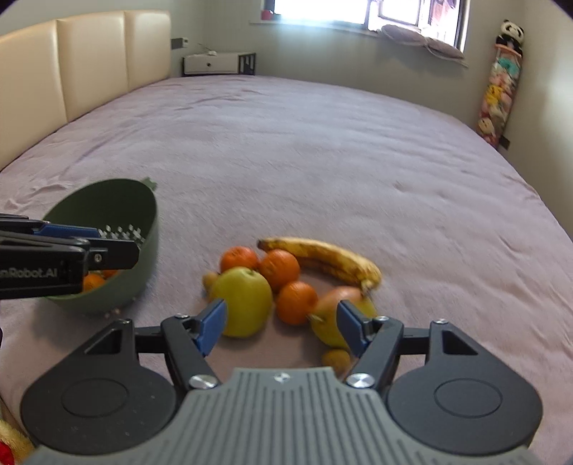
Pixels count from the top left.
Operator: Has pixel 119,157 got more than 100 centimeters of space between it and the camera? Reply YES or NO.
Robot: NO
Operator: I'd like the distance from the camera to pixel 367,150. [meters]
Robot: 0.62 meters
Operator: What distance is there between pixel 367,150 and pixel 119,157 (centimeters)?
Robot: 62 centimeters
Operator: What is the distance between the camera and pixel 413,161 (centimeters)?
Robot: 61 centimeters
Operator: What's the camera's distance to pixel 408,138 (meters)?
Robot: 0.75 meters
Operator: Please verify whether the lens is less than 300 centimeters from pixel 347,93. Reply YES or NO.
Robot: YES
